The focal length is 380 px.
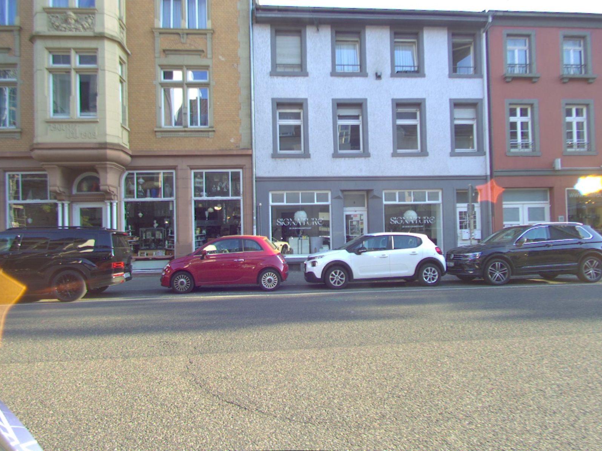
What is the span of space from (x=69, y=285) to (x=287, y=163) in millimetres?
8233

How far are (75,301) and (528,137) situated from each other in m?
16.7

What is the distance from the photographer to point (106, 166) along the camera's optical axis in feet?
41.4

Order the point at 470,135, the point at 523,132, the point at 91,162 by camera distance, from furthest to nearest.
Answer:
1. the point at 523,132
2. the point at 470,135
3. the point at 91,162

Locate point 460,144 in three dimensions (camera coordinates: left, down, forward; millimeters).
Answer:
(-7058, -3490, 16721)

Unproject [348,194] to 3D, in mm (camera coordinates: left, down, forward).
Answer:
(-1868, -1217, 14950)

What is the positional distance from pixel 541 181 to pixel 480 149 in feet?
8.97

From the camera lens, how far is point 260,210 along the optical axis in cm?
1405

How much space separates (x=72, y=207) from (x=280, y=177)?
7576 mm

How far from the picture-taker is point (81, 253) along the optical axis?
28.8ft

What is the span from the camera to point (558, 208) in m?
15.1

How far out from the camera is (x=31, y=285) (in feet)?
27.8

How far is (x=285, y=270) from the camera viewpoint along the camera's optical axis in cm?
1010

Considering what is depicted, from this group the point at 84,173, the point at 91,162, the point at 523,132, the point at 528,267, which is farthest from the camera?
the point at 523,132

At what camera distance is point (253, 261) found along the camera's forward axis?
9.92 metres

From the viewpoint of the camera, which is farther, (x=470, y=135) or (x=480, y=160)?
(x=470, y=135)

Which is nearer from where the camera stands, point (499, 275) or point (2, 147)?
point (499, 275)

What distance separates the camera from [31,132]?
13.4m

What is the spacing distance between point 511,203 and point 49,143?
1718 cm

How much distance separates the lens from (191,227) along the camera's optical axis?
13940mm

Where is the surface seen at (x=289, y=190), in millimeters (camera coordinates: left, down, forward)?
(434, -1279, 14208)

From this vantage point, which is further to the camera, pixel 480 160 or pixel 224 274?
pixel 480 160

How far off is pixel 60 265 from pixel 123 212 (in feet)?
18.6
